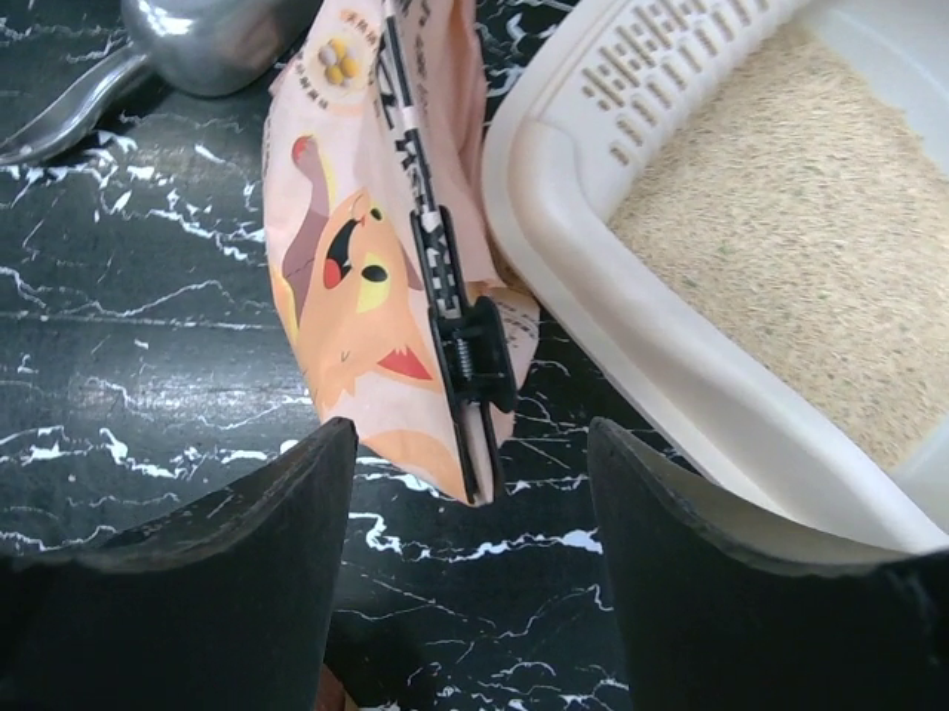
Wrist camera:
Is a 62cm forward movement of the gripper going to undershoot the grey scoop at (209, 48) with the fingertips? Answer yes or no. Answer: No
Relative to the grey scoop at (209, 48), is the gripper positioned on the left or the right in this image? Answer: Right
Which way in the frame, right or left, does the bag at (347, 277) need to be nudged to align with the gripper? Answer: Right
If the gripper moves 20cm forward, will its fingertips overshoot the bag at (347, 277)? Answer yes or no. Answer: Yes
